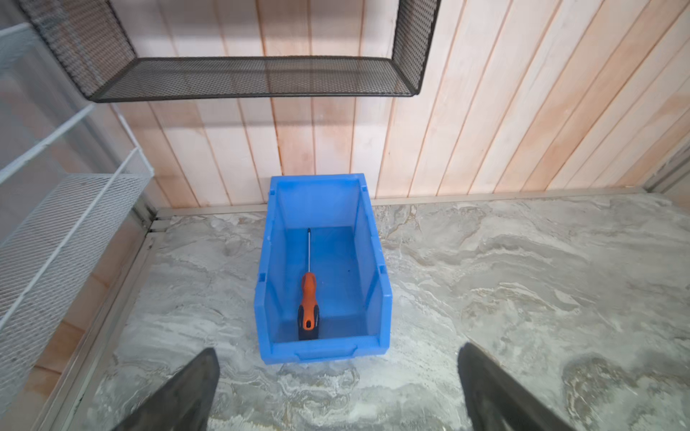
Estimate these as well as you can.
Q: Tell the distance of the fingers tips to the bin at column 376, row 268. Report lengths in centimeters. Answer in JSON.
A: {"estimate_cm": 21.2}
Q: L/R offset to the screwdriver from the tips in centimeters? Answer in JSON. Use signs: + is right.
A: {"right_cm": -4.2}
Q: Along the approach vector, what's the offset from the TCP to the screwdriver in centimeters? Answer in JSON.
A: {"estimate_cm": 20.5}
